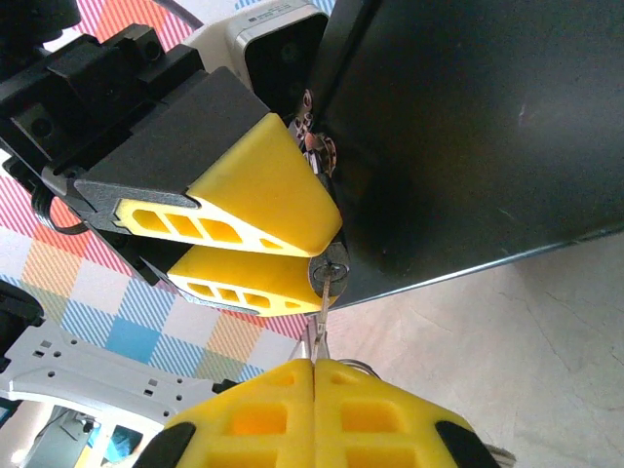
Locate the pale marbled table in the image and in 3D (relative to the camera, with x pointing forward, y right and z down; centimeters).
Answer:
(546, 331), at (23.7, 14.9, 6.0)

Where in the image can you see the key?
(324, 308)

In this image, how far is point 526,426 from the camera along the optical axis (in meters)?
0.223

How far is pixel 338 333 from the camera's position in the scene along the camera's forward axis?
56.9 centimetres

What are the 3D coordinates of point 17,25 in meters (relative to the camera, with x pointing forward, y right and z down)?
(0.146, -0.112, -0.080)

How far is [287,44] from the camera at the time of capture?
6.41 inches

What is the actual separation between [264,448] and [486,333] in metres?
0.269

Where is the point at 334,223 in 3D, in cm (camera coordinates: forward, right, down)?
(10.8, 0.8, -0.3)

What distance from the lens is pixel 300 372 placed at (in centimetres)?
8.2

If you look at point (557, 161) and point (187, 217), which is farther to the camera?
point (187, 217)

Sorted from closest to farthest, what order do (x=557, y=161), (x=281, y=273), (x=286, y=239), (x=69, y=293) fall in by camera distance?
(x=557, y=161) < (x=286, y=239) < (x=281, y=273) < (x=69, y=293)

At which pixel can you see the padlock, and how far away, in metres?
[331, 261], 0.115 metres

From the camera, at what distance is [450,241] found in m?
0.087

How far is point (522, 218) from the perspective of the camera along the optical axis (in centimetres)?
6.8

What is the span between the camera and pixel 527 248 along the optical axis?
0.069 metres

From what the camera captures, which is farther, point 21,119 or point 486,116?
point 21,119

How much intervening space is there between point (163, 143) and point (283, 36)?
0.276 feet

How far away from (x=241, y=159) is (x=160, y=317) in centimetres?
69.1

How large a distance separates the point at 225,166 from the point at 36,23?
120mm

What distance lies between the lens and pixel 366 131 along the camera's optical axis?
11.7cm
